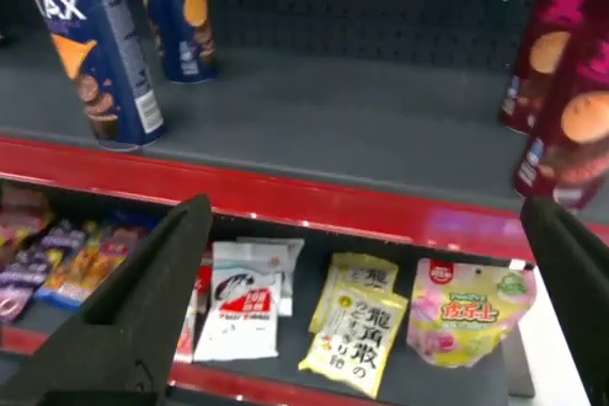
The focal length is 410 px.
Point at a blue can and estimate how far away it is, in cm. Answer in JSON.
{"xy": [90, 23], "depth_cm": 29.9}
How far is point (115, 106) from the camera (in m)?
0.337
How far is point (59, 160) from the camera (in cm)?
39.1
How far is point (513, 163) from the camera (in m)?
0.375
